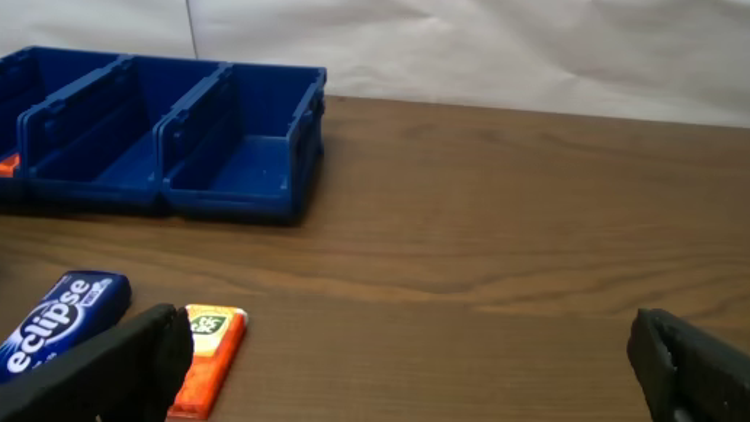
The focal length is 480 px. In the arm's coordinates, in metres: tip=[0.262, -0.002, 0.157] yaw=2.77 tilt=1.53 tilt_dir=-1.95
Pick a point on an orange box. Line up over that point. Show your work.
Orange box: pixel (207, 357)
Going straight down, the gripper lands: below the image
Offset right in the image ≈ -0.105 m
Offset up in the image ≈ 0.096 m
Image right, in the arm's axes = (cos(yaw), sin(yaw)) = (cos(2.77), sin(2.77)) = (-0.932, 0.363)
Image up, in the arm's axes = (-sin(yaw), cos(yaw)) = (-0.363, -0.932)
Move = offset right × image right + offset up × image up = -0.105 × (-0.932, 0.363) + 0.096 × (-0.363, -0.932) = (0.063, -0.128) m
Goal = tip + move = (0.262, -0.002) + (0.063, -0.128) = (0.325, -0.130) m
Length of the move = √(0.063² + (-0.128)²) = 0.143 m
Lined up before moving (within 0.02 m)? 0.143 ≥ 0.02, so no
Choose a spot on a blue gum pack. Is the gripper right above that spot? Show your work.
Blue gum pack: pixel (54, 326)
Going straight down, the gripper lands: below the image
Offset right in the image ≈ -0.189 m
Offset up in the image ≈ 0.102 m
Image right, in the arm's axes = (cos(yaw), sin(yaw)) = (cos(2.77), sin(2.77)) = (-0.932, 0.363)
Image up, in the arm's axes = (-sin(yaw), cos(yaw)) = (-0.363, -0.932)
Move = offset right × image right + offset up × image up = -0.189 × (-0.932, 0.363) + 0.102 × (-0.363, -0.932) = (0.139, -0.164) m
Goal = tip + move = (0.262, -0.002) + (0.139, -0.164) = (0.401, -0.166) m
Length of the move = √(0.139² + (-0.164)²) = 0.215 m
Lined up (within 0.02 m)? 0.215 ≥ 0.02, so no
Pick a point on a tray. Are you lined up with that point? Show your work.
Tray: pixel (244, 182)
Going straight down, the gripper lands: below the image
Offset right in the image ≈ -0.148 m
Offset up in the image ≈ 0.288 m
Image right, in the arm's axes = (cos(yaw), sin(yaw)) = (cos(2.77), sin(2.77)) = (-0.932, 0.363)
Image up, in the arm's axes = (-sin(yaw), cos(yaw)) = (-0.363, -0.932)
Move = offset right × image right + offset up × image up = -0.148 × (-0.932, 0.363) + 0.288 × (-0.363, -0.932) = (0.033, -0.322) m
Goal = tip + move = (0.262, -0.002) + (0.033, -0.322) = (0.295, -0.324) m
Length of the move = √(0.033² + (-0.322)²) = 0.324 m
Lined up (within 0.02 m)? 0.324 ≥ 0.02, so no
